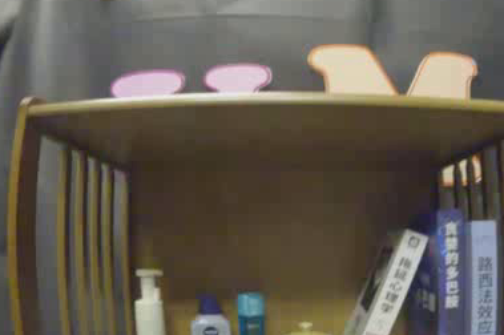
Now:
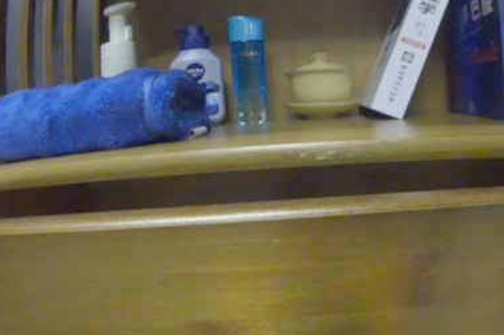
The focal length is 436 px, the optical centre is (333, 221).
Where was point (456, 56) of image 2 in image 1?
[410, 318]
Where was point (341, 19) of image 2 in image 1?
[324, 279]
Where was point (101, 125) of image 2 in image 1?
out of view
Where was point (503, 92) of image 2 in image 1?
out of view
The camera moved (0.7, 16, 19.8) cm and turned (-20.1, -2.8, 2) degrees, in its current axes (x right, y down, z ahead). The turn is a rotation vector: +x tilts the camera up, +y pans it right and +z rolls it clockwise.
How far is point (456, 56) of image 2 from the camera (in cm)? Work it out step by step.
In image 1: (410, 318)
Lens distortion: too large to triangulate
Depth ≈ 47.1 cm
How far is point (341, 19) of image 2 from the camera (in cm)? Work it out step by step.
In image 1: (324, 279)
Lens distortion: too large to triangulate
Depth ≈ 51.6 cm
